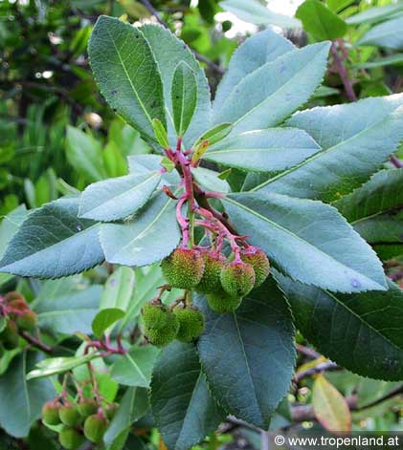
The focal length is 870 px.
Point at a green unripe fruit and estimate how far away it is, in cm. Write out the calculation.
Location: (183, 268)
Endpoints: (163, 272), (203, 263)
Apparent span = sqrt((203 - 163)**2 + (272 - 263)**2) = 41 px
Physical span ~ 1.4 cm
Distance = focal length * physical span / apparent span = 870 * 1.4 / 41 = 29.7 cm
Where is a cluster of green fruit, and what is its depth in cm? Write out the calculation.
Location: (206, 282)
Endpoints: (145, 330), (261, 250)
Apparent span = sqrt((261 - 145)**2 + (330 - 250)**2) = 141 px
Physical span ~ 4.8 cm
Distance = focal length * physical span / apparent span = 870 * 4.8 / 141 = 29.6 cm
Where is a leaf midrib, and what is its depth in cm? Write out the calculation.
Location: (296, 237)
Endpoints: (225, 197), (380, 285)
Apparent span = sqrt((380 - 225)**2 + (285 - 197)**2) = 178 px
Physical span ~ 6.5 cm
Distance = focal length * physical span / apparent span = 870 * 6.5 / 178 = 31.8 cm
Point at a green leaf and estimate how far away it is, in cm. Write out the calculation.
Location: (306, 242)
Endpoints: (226, 198), (385, 284)
Apparent span = sqrt((385 - 226)**2 + (284 - 198)**2) = 181 px
Physical span ~ 6.3 cm
Distance = focal length * physical span / apparent span = 870 * 6.3 / 181 = 30.3 cm
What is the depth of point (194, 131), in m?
0.342
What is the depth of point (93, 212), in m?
0.292
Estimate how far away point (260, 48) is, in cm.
37.8
